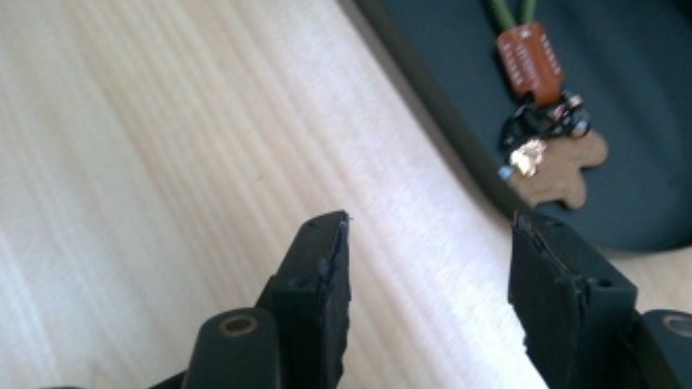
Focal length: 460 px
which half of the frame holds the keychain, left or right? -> Right.
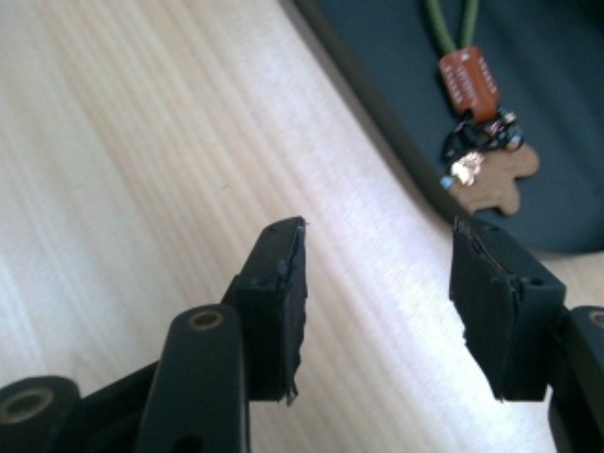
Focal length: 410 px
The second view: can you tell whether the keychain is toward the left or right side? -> Right.
